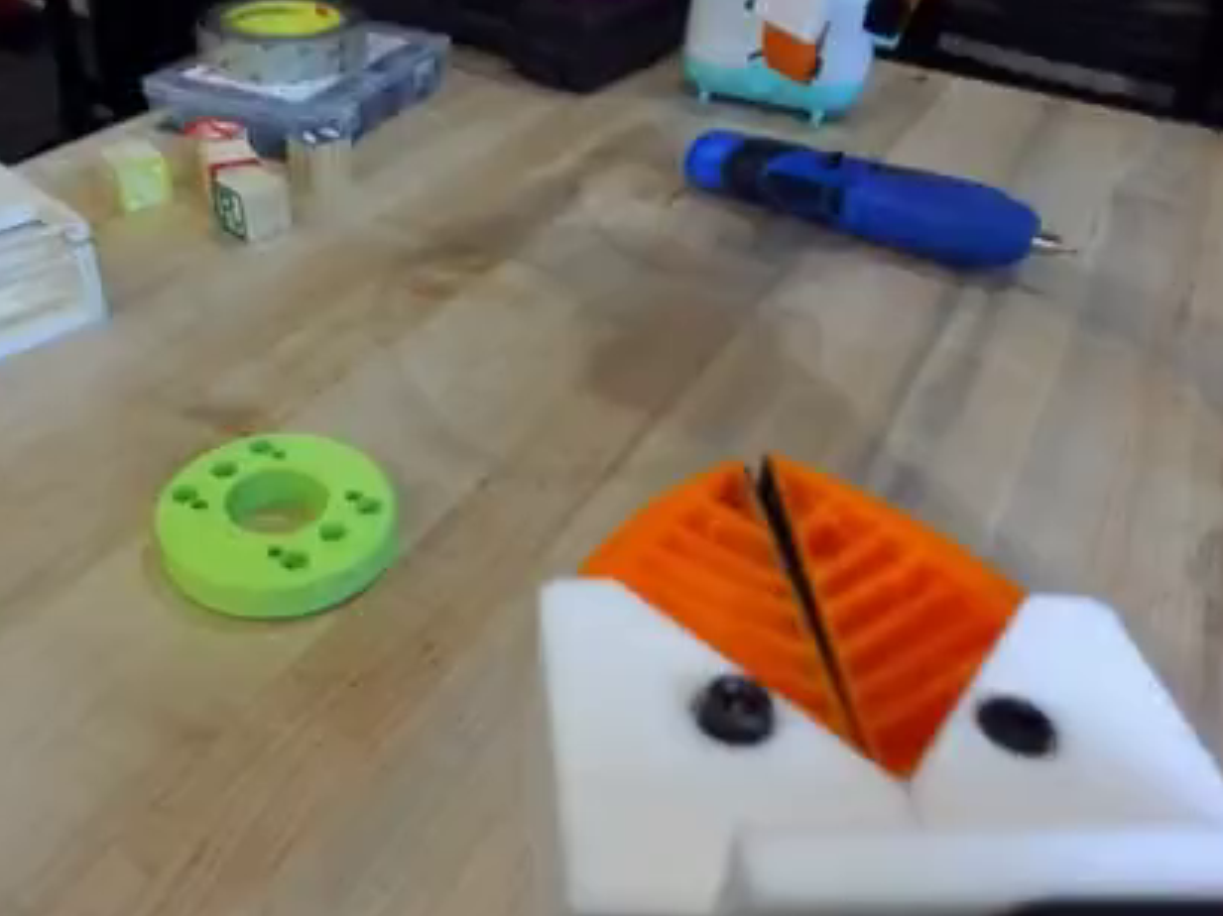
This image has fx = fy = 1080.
The width across the screwdriver @ (917, 212) works out to 0.043 m.
The real-world length of the screwdriver @ (917, 212) comes to approximately 0.227 m.
